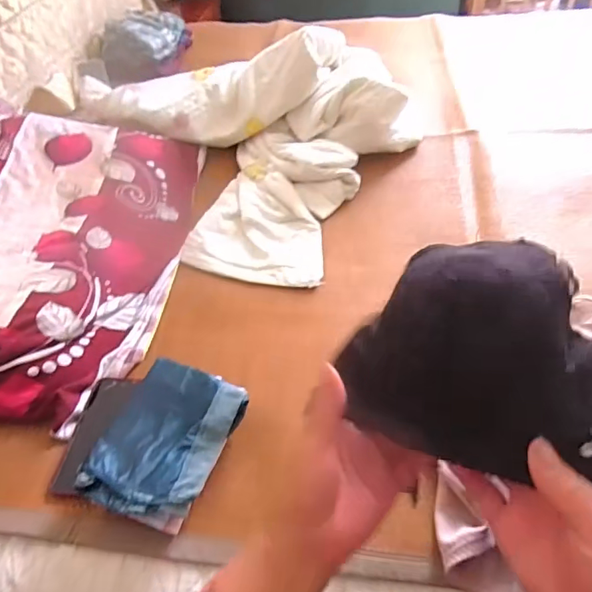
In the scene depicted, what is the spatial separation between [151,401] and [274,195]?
0.448 metres

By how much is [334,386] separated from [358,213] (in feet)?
2.018

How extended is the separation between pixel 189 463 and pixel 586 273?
0.634m

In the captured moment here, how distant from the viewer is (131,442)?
22.44 inches

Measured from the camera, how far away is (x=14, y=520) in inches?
21.63

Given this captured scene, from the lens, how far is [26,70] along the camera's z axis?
1.077 meters

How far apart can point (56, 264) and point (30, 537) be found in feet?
1.244

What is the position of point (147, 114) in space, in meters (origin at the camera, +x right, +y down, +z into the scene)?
(-0.303, -0.369, 0.997)

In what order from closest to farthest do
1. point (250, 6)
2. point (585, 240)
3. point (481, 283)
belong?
point (481, 283), point (585, 240), point (250, 6)

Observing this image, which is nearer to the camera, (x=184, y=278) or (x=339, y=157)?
(x=184, y=278)

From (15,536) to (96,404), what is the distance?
0.554 ft

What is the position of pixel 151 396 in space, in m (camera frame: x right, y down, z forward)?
(-0.180, 0.125, 0.608)

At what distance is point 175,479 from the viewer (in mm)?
529

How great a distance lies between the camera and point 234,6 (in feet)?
6.741

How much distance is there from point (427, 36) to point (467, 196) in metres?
0.766

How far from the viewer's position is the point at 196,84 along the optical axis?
1037mm

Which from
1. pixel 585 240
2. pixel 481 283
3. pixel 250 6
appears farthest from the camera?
pixel 250 6

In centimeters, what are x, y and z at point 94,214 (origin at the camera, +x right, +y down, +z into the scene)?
(-34.3, -13.8, 83.2)

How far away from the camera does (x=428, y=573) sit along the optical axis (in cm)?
48.4

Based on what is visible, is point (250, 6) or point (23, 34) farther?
point (250, 6)

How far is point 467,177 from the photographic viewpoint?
0.908 metres

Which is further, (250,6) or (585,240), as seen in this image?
(250,6)

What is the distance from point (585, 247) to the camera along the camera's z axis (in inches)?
30.57
